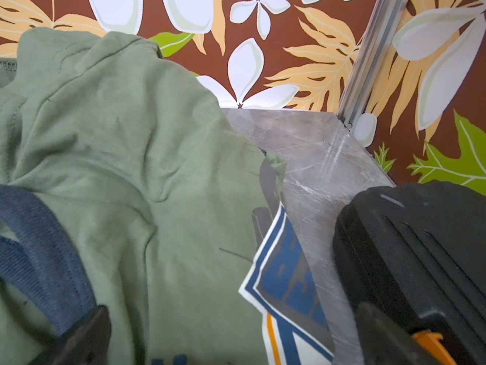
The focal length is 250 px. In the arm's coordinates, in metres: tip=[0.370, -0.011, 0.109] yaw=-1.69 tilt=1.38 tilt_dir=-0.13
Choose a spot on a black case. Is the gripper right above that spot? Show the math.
Black case: pixel (435, 256)
Spot straight below the gripper: (224, 351)
Gap right in the picture ≈ 0.141 m
Gap up in the picture ≈ 0.056 m
Picture right, in the arm's axes = (cos(yaw), sin(yaw)) = (cos(-1.69), sin(-1.69)) = (-0.119, -0.993)
Picture up, in the arm's axes = (-sin(yaw), cos(yaw)) = (0.993, -0.119)
Move = gap right * picture right + gap up * picture up = 0.141 * (-0.119, -0.993) + 0.056 * (0.993, -0.119) = (0.039, -0.147) m
Target = tip + move = (0.370, -0.011) + (0.039, -0.147) = (0.409, -0.158) m
Length of the move = sqrt(0.039^2 + (-0.147)^2) = 0.152 m
Lined up (within 0.02 m)? 0.152 >= 0.02, so no
